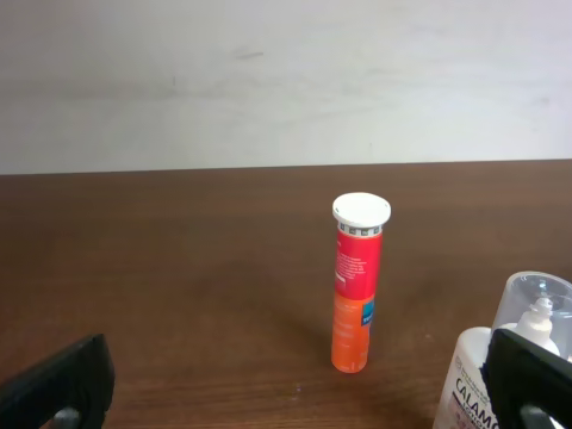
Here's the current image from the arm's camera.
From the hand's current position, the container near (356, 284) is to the right.
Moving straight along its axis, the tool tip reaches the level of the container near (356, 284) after 134 millimeters.
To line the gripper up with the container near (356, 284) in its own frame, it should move 35 millimeters to the right and 77 millimeters down.
